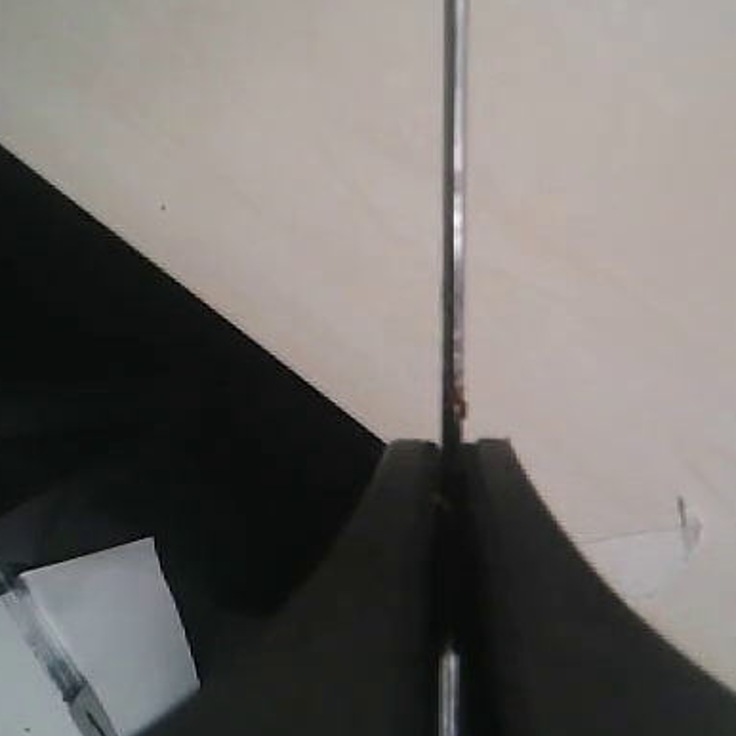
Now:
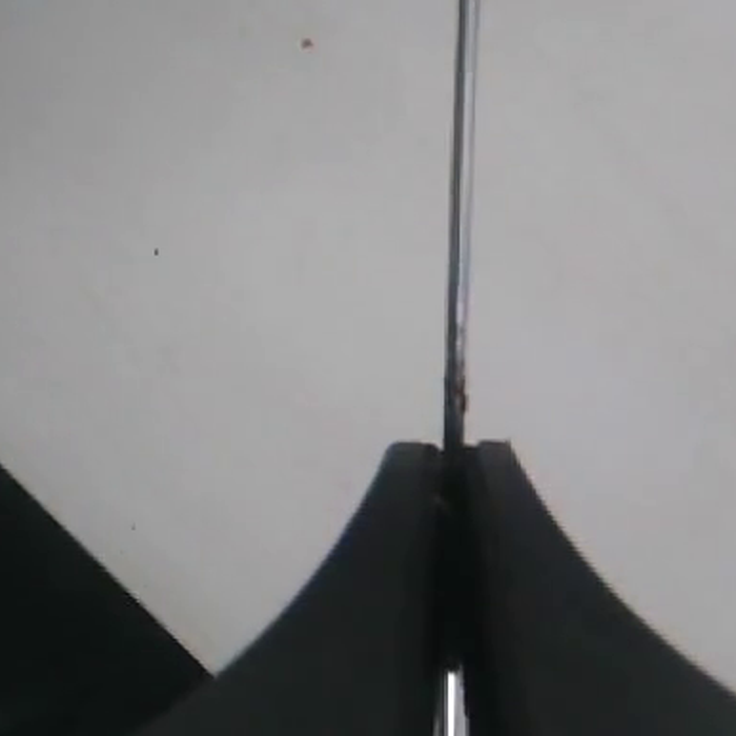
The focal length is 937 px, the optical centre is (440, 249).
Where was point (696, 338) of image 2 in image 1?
out of view
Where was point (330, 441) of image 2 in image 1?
[357, 101]
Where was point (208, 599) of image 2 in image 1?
[245, 276]
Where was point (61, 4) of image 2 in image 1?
out of view
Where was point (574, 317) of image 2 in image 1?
out of view
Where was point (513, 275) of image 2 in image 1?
out of view
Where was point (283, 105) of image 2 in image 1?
out of view
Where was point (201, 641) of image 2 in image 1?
[241, 318]
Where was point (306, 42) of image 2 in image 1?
out of view
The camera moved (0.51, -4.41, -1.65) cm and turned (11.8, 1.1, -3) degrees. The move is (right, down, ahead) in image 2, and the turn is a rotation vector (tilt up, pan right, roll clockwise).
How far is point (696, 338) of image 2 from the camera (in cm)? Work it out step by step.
Same point in image 1: out of view, so can't triangulate
Depth by eye: about 23.9 cm
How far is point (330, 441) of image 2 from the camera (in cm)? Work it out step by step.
Same point in image 1: (357, 101)
Lens distortion: small
Without the rotation = (357, 101) rotated by (-11.8, -1.1, 3) degrees = (343, 290)
Parallax in y = 290 - 441 = -151 px
Pixels from centre = 290 - 249 = 41 px
Depth = (focal length * move down - pixels from centre * move ahead) / parallax = (937 * (-4.41) - 41 * (-1.65)) / (-151) = (-4132.17 - (-67.65)) / (-151) = -4064.52 / (-151) = 26.9 cm
